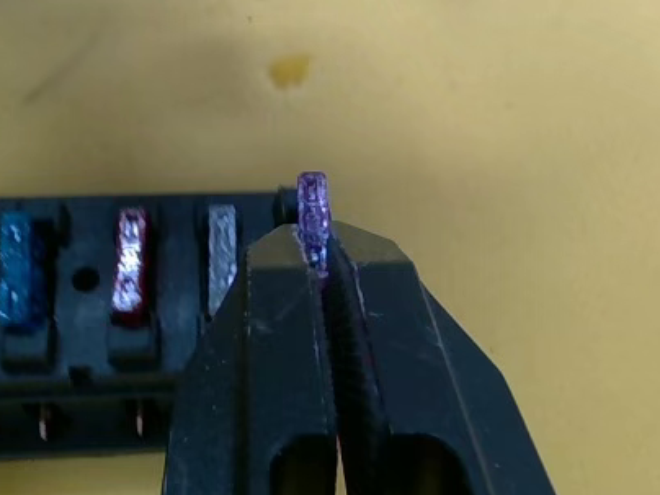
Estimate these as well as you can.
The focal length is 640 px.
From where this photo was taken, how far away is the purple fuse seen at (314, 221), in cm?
Close to 10 centimeters.

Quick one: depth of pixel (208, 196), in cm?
About 12 centimeters.

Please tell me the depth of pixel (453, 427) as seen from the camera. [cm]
6 centimeters, roughly.

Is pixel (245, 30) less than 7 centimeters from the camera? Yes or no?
No.

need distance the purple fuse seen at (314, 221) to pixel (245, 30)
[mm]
94 millimeters

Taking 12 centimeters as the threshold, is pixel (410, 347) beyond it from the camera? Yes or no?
No.

